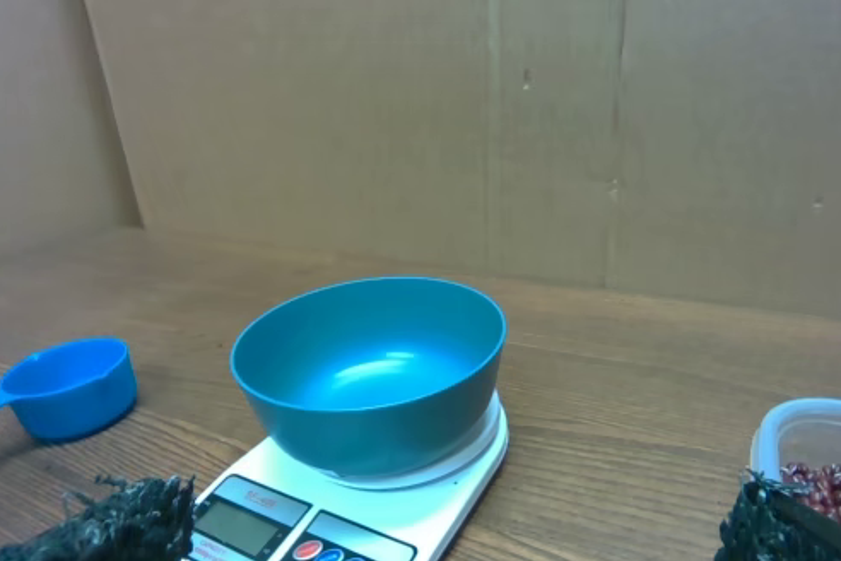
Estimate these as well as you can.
> From the fingertips, how would one move along the gripper's axes to arrive at the scale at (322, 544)?
1) right 3.1 inches, down 6.8 inches and forward 5.8 inches
2) left 3.1 inches, down 6.8 inches and forward 5.8 inches
3) left 3.1 inches, up 6.8 inches and forward 5.8 inches
4) right 3.1 inches, up 6.8 inches and forward 5.8 inches
2)
> how far is the blue scoop at (67, 390) off the gripper centerline, left or right?
1) left 11.5 inches
2) right 11.5 inches
1)
> How far from the tips of my gripper is the bowl at (363, 361)?
1) 18.7 inches
2) 13.0 inches
2)
> Tool tip moves 4.4 inches along its heading. Still short of the blue scoop at (67, 390) afterwards?
1) No
2) Yes
2)
